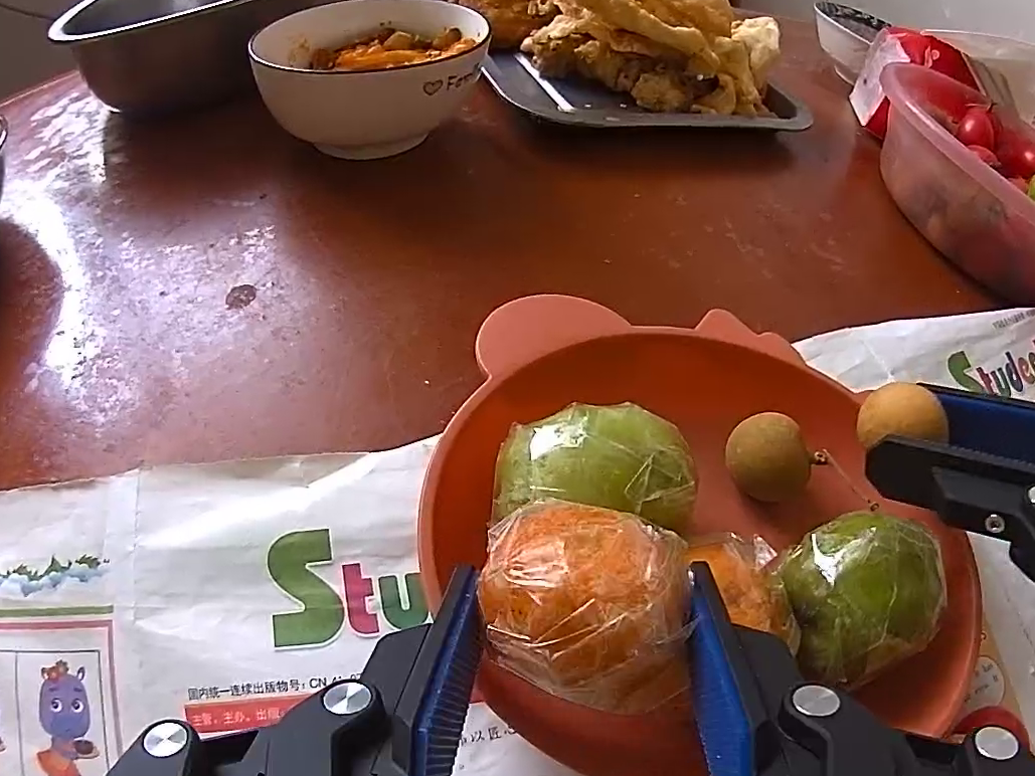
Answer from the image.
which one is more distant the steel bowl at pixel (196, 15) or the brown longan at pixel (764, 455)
the steel bowl
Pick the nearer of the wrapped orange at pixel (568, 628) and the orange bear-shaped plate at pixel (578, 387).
the wrapped orange
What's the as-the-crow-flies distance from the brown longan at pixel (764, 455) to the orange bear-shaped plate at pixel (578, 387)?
~5.7 centimeters
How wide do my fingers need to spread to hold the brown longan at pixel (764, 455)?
~2.4 centimeters
